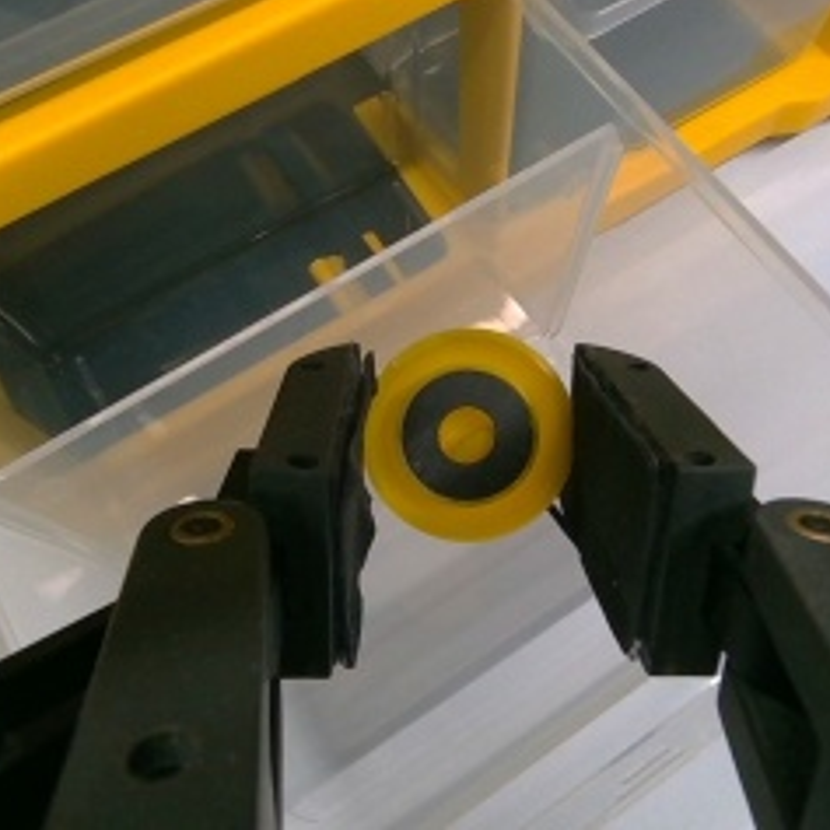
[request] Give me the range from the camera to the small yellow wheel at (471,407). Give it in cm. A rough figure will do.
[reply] 9 cm
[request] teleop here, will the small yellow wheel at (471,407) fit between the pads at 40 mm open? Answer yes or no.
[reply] Yes
